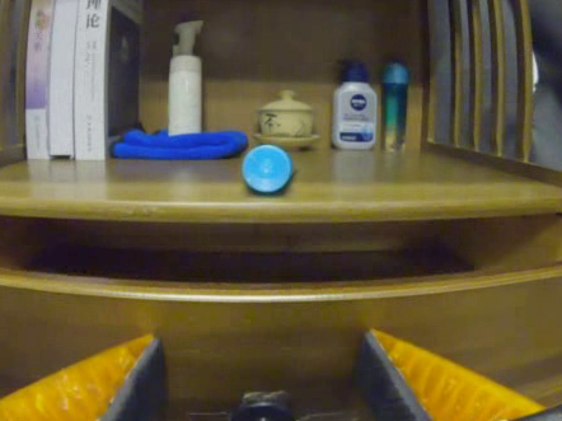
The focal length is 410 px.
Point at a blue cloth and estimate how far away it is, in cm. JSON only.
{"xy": [219, 144], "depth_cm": 42.7}
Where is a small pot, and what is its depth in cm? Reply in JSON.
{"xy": [286, 115], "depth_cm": 49.2}
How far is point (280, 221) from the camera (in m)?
0.236
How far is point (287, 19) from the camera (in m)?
0.540
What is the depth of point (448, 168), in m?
0.394
